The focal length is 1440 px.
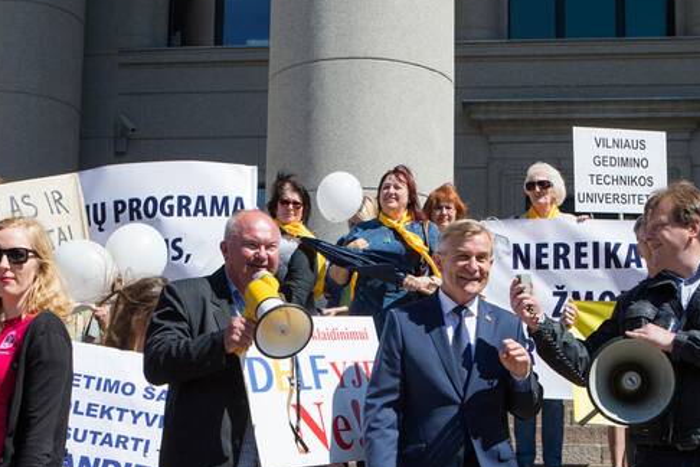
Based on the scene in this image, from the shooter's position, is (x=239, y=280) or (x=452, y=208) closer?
(x=239, y=280)

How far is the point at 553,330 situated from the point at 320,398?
1061mm

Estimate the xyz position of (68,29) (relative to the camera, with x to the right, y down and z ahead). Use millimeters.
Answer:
(-3774, -2727, 19316)

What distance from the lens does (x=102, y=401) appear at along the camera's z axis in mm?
7375

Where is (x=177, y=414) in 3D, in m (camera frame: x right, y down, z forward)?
(-0.72, 0.75, 5.97)

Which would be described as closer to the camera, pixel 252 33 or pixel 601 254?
pixel 601 254

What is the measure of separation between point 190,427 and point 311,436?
0.53m

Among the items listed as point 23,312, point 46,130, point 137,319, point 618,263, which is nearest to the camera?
point 23,312

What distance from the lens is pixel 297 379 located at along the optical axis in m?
6.18

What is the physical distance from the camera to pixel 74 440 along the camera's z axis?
23.5ft

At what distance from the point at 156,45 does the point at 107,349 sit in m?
13.5

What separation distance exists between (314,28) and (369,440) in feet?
23.0

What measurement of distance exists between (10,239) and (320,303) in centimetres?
460

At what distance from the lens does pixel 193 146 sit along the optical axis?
20.1 metres

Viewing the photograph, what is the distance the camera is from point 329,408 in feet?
20.6

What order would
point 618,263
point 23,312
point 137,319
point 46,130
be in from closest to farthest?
point 23,312 → point 137,319 → point 618,263 → point 46,130

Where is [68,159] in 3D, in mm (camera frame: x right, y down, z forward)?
(-3760, -990, 19186)

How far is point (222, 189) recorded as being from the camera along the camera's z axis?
31.7 ft

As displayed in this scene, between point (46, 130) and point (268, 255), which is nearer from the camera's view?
point (268, 255)

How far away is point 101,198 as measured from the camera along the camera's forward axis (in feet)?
32.2

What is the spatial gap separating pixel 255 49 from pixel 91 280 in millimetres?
12333

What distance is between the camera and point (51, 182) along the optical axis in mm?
9070

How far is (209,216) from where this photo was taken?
9.64 metres
